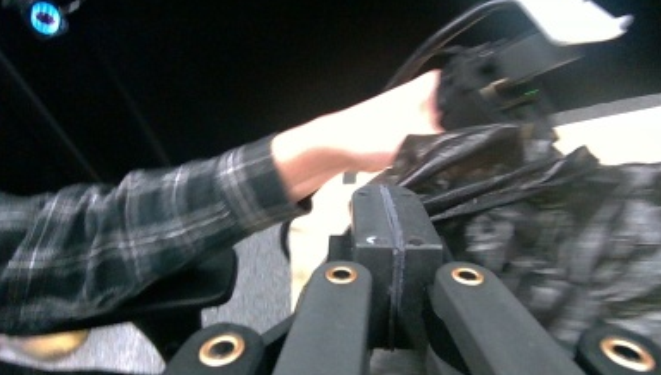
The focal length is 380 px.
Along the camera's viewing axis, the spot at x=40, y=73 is 98.8 centimetres out.
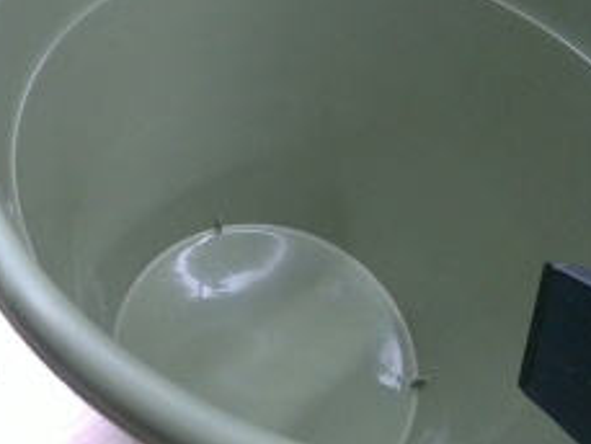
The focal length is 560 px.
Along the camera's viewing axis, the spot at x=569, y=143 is 20.5 centimetres out.
